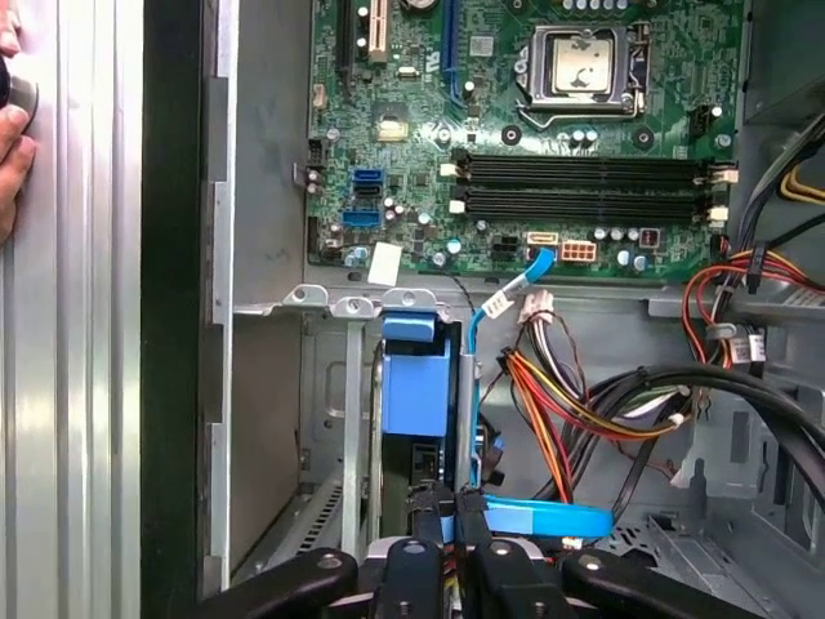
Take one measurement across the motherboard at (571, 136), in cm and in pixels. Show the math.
True size ~ 24.8 cm
Edges: (310, 127), (735, 142)
Size in the image = sqrt((735 - 310)**2 + (142 - 127)**2) = 425 px
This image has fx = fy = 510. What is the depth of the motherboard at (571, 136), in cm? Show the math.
Distance = focal length * true size / size in the image = 510 * 24.8 / 425 = 29.8 cm
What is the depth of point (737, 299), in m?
0.274
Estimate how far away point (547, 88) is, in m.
0.292
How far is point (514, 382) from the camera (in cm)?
26.9
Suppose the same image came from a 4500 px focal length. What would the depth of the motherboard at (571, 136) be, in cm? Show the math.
Distance = focal length * true size / size in the image = 4500 * 24.8 / 425 = 262.6 cm
